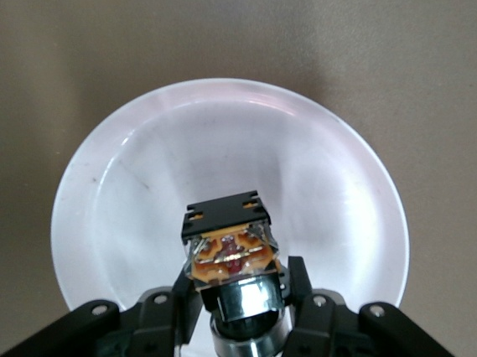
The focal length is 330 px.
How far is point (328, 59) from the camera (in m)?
0.16
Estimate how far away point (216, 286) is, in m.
0.12
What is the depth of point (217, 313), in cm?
12.3
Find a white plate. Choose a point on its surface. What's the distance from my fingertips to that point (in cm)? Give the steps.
Where the fingertips would meet: at (248, 275), depth ≈ 16.4 cm
White plate: at (196, 141), depth ≈ 16.5 cm
Ahead = object depth − fingertip depth = 16.5 − 16.4 = 0.1 cm
Right of the fingertips ≈ -2.7 cm
Down from the fingertips ≈ -6.8 cm
Distance = √(ahead² + right² + down²) = √(0.1² + (-2.7)² + (-6.8)²) = 7.3 cm
